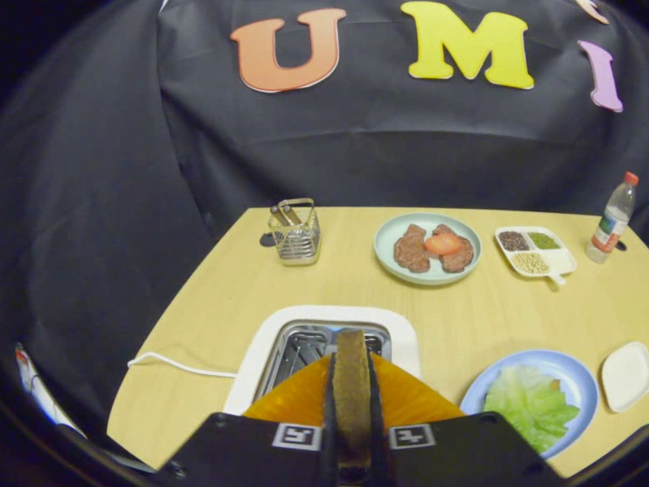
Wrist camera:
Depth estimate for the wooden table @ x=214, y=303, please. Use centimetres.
42.6 cm
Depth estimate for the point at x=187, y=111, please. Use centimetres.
62.0 cm
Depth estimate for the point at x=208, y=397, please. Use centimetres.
26.5 cm
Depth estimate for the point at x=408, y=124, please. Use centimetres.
58.7 cm
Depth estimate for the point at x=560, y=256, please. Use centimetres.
35.9 cm
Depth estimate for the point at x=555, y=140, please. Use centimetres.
47.4 cm
